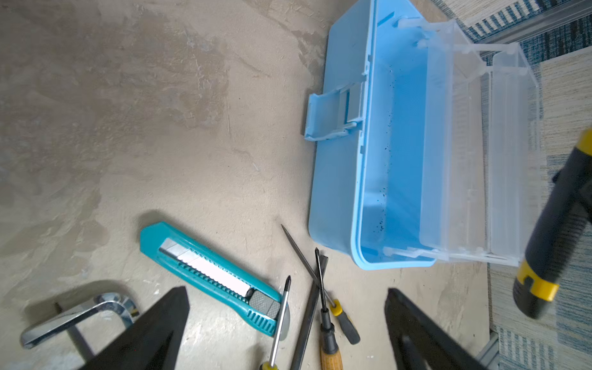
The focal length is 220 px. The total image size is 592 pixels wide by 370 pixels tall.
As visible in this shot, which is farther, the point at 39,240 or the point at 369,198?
the point at 369,198

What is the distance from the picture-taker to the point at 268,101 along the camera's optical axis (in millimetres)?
216

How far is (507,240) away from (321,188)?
0.665ft

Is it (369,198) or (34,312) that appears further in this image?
(369,198)

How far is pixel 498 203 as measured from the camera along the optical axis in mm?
253

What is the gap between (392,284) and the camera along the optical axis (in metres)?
0.34

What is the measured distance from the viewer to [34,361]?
0.12m

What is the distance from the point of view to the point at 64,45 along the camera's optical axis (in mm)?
129

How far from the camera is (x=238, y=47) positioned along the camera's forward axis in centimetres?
19.7

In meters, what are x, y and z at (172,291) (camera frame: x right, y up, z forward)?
(-0.051, -0.041, 0.087)

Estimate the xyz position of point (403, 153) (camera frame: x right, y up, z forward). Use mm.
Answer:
(152, 42, 313)

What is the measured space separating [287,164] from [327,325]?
0.17 m

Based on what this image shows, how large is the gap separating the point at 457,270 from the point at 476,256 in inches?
11.00

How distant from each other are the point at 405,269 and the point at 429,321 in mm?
322

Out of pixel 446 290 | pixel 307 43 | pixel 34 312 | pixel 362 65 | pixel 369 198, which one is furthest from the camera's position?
pixel 446 290

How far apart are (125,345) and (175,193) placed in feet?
0.39

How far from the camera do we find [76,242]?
0.437 feet

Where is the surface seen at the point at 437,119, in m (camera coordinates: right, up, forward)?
(0.150, 0.066, 0.236)

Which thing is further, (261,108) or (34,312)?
(261,108)

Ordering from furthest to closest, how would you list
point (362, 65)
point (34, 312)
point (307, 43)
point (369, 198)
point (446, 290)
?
1. point (446, 290)
2. point (369, 198)
3. point (307, 43)
4. point (362, 65)
5. point (34, 312)

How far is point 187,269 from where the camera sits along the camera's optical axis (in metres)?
0.16

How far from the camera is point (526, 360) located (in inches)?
22.63

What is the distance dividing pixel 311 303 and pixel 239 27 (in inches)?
10.78
